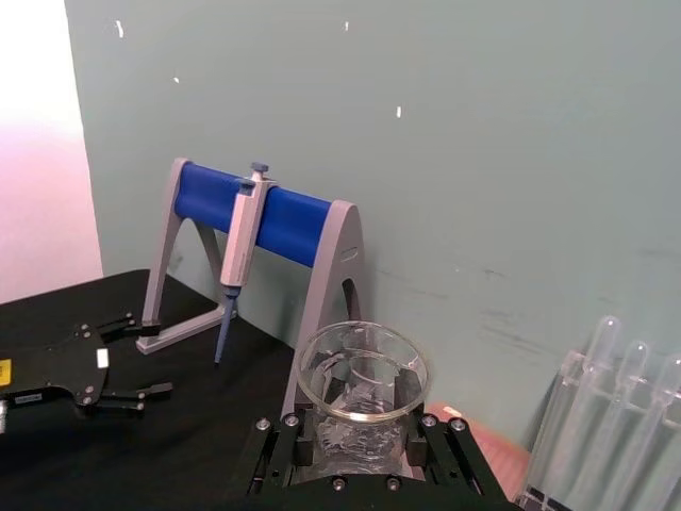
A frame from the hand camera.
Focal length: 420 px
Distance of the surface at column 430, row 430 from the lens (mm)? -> 139mm
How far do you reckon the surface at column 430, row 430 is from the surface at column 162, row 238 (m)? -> 0.516m
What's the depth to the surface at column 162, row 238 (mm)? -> 571mm
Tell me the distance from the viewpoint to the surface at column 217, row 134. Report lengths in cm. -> 64.5cm
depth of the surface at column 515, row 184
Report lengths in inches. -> 15.1in
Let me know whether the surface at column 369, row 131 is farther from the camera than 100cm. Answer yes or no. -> no
